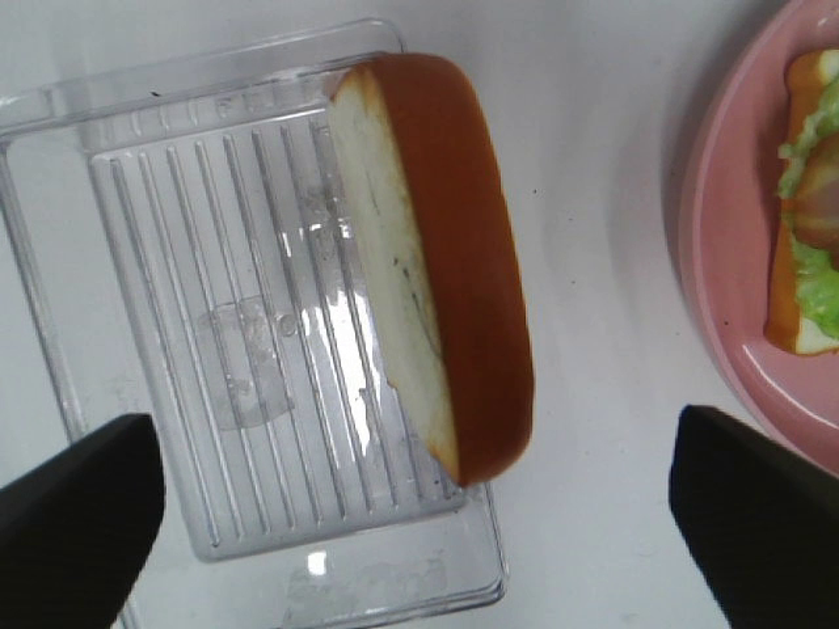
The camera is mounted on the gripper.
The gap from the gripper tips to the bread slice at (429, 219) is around 4 centimeters.
